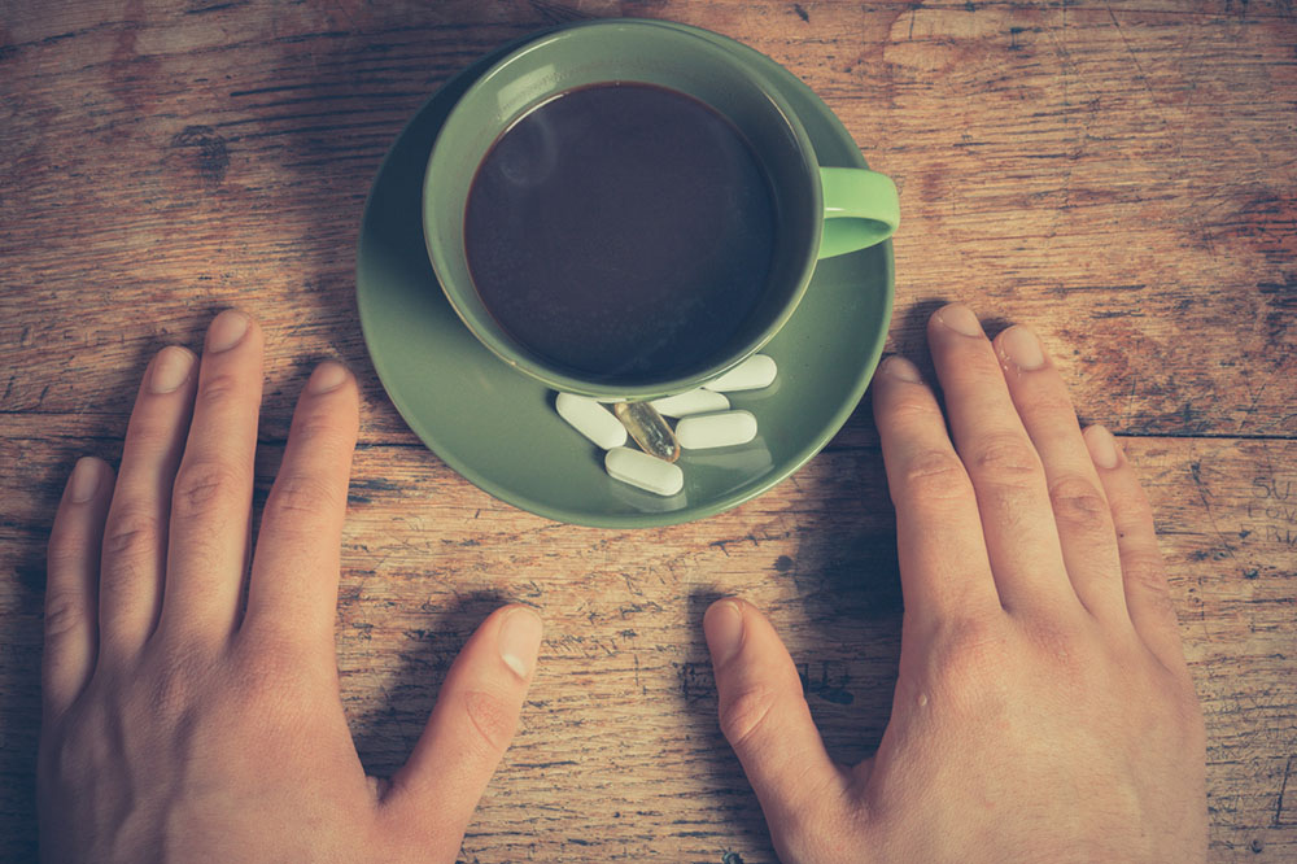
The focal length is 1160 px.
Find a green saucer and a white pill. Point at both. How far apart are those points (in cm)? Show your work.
Green saucer: pixel (523, 409), depth ≈ 31.6 cm
White pill: pixel (643, 471), depth ≈ 31.0 cm
Offset in the image plane ≈ 3.7 cm
Depth offset = 31.6 − 31.0 = 0.6 cm
Distance = √(offset in the image plane² + depth offset²) = √(3.7² + 0.6²) = 3.7 cm
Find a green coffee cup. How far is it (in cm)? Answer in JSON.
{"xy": [691, 74], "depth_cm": 29.5}
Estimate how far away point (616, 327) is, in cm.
29.5
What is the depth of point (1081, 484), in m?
0.353
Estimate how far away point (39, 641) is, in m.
0.351
